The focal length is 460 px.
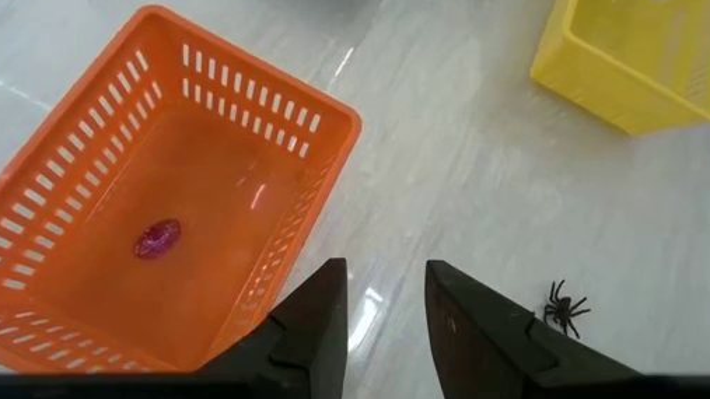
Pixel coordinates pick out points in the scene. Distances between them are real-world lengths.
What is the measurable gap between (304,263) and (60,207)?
0.12 meters

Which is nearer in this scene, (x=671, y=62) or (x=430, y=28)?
(x=430, y=28)

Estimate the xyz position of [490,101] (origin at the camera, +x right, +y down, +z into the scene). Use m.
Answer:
(0.090, -0.065, 0.302)

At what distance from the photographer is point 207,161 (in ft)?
0.79

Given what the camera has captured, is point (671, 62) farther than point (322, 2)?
Yes

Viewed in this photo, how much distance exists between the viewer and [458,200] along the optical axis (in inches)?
10.81

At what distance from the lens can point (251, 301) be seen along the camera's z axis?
216mm

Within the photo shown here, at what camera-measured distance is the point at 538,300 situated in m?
0.27

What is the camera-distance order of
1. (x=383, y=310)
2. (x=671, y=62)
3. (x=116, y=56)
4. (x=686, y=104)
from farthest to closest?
(x=671, y=62), (x=686, y=104), (x=383, y=310), (x=116, y=56)

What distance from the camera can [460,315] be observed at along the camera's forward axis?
82 millimetres

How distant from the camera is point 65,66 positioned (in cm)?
24.1

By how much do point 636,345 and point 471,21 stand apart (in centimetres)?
23.4

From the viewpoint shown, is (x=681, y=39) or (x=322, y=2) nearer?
(x=322, y=2)

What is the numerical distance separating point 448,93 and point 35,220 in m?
0.24

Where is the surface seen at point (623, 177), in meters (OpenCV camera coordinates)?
(0.183, -0.015, 0.310)

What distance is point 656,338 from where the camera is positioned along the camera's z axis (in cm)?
28.0

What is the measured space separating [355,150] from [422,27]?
105 millimetres

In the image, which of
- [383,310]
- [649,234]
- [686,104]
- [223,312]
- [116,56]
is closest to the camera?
[116,56]

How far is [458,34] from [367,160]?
4.66 inches

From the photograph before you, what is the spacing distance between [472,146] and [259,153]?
133 millimetres

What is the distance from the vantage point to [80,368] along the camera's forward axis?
0.17 m

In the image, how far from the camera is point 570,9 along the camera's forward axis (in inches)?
10.51

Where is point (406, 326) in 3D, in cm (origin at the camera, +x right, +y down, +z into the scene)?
(2.8, 6.9, 24.6)
